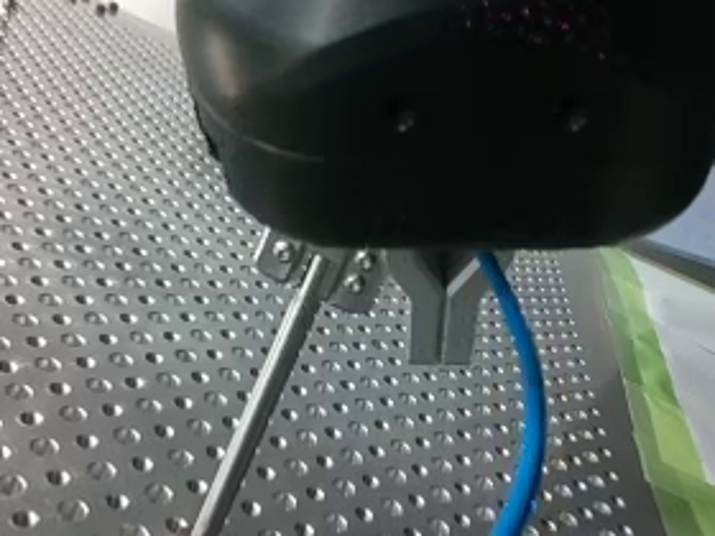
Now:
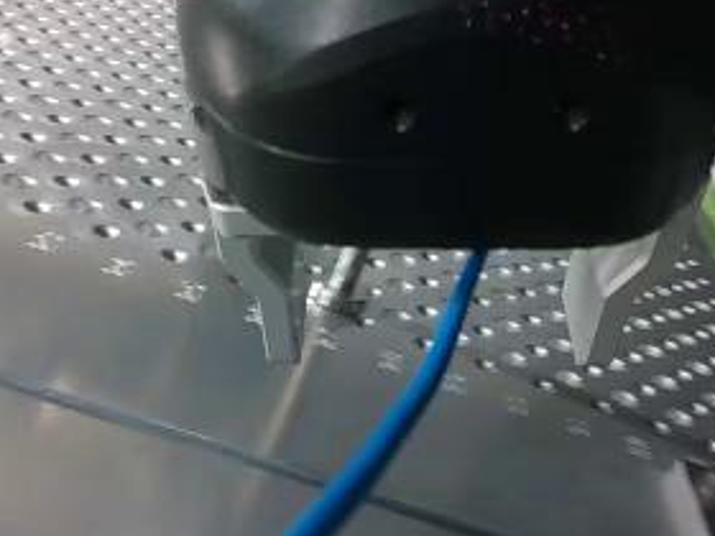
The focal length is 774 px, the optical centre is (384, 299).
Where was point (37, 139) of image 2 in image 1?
out of view
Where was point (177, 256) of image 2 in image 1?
[29, 519]
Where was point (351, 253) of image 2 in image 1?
[202, 524]
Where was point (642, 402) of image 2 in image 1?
out of view
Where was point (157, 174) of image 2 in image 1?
[40, 409]
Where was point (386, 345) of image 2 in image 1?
out of view
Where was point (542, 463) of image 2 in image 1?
out of view
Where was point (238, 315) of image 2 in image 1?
out of view
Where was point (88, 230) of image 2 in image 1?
out of view
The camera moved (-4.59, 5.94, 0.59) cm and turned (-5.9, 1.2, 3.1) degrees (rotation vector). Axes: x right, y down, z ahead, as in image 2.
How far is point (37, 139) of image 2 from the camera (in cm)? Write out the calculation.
In image 1: out of view, so can't triangulate
Estimated depth ~ 25.7 cm
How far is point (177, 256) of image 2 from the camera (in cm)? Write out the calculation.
In image 1: (29, 519)
Lens distortion: small
Without the rotation = (29, 519) rotated by (5.9, -1.2, -3.1) degrees = (28, 456)
Shift in y = 456 - 256 = 200 px
Pixels from centre = 456 - 299 = 157 px
Depth = (focal length * move down - pixels from centre * move ahead) / shift = (774 * 5.94 - 157 * 0.59) / 200 = (4597.56 - 92.63) / 200 = 4504.93 / 200 = 22.5 cm
